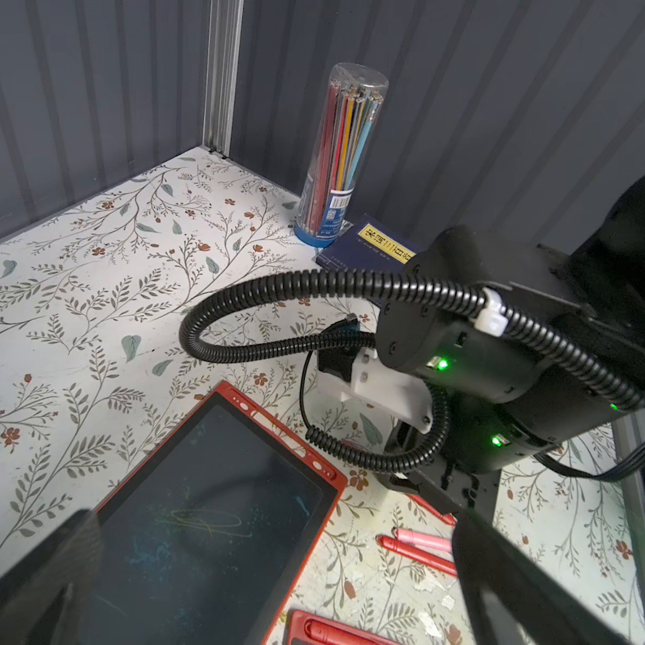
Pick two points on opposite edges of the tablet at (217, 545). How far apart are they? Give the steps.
True size ≈ 14.6 cm
Edge pixels: (114, 492), (293, 585)
Apparent size = √((293 - 114)² + (585 - 492)²) = 202 px
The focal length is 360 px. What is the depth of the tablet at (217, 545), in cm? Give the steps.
Depth = focal length · true size / apparent size = 360 · 14.6 / 202 = 26.0 cm
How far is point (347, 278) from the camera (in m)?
0.131
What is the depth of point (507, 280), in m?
0.139
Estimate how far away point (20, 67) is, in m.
0.377
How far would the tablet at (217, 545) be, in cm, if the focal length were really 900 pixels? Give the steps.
Depth = focal length · true size / apparent size = 900 · 14.6 / 202 = 65.0 cm
